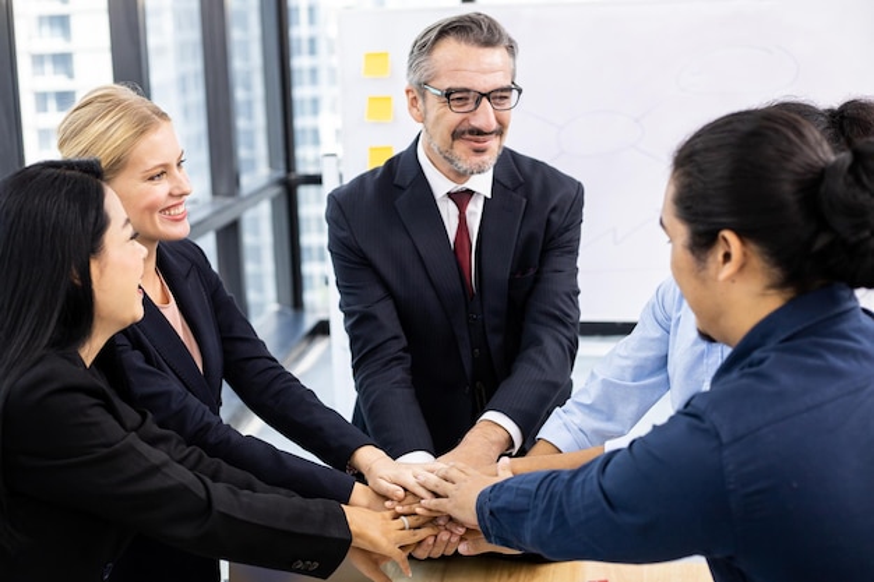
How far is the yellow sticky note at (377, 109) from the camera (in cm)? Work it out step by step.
Opposite edges: (365, 109), (393, 109)
Physical size ≈ 9.7 cm
Size in the image = 393 - 365 = 28 px
Focal length ≈ 1160 px
Depth = focal length * physical size / size in the image = 1160 * 9.7 / 28 = 401.9 cm
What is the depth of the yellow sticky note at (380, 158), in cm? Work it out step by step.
Opposite edges: (367, 153), (394, 153)
Physical size ≈ 9.4 cm
Size in the image = 394 - 367 = 27 px
Depth = focal length * physical size / size in the image = 1160 * 9.4 / 27 = 403.9 cm
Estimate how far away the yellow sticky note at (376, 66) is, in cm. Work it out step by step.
Opposite edges: (362, 64), (390, 64)
Physical size ≈ 9.6 cm
Size in the image = 390 - 362 = 28 px
Depth = focal length * physical size / size in the image = 1160 * 9.6 / 28 = 397.7 cm
